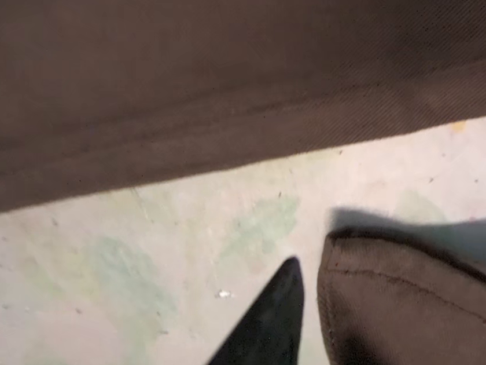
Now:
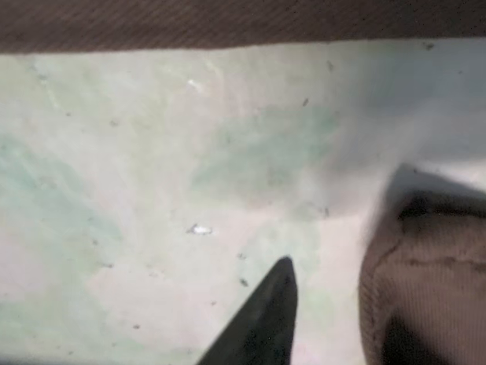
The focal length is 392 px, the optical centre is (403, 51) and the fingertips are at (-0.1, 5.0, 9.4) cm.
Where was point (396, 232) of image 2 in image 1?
[335, 253]
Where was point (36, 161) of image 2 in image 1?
[131, 256]
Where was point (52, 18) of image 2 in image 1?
[154, 165]
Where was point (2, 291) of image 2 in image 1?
out of view
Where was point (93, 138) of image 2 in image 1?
[164, 235]
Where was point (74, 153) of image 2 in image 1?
[153, 247]
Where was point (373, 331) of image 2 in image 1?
[329, 331]
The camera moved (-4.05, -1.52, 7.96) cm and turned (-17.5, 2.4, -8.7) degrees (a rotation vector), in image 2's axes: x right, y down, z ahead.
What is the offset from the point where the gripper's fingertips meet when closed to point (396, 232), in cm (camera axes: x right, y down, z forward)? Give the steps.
Match in image 1: (335, 253)
Lens distortion: small, but non-square pixels can throw off triangulation
Depth by eye ≈ 10.5 cm
Right of the camera ≈ -0.2 cm
Down from the camera ≈ 4.5 cm
From the fingertips = (right, down, depth) - fingertips = (-0.2, 4.5, 10.5) - (-0.1, 5.0, 9.4) = (-0.1, -0.5, 1.1) cm
Would the fingertips close on that exact spot? maybe
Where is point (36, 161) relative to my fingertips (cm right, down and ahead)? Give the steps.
Match in image 1: (131, 256)
Lens distortion: small
With the camera's turn undone = (131, 256) rotated by (17.5, -2.4, 8.7) degrees = (114, 85)
Disparity in x = 114 - 36 = 78 px
Pixels from centre = 114 - 403 = -289 px
Depth = (focal length * move right - pixels from centre * move ahead) / disparity = (392 * (-4.05) - (-289) * 7.96) / 78 = (-1587.6 - (-2300.44)) / 78 = 712.84 / 78 = 9.1 cm
Right of the camera ≈ -8.6 cm
Down from the camera ≈ 2.4 cm
From the fingertips = (right, down, depth) - fingertips = (-8.6, 2.4, 9.1) - (-0.1, 5.0, 9.4) = (-8.5, -2.6, -0.3) cm
Would the fingertips close on that exact spot? no
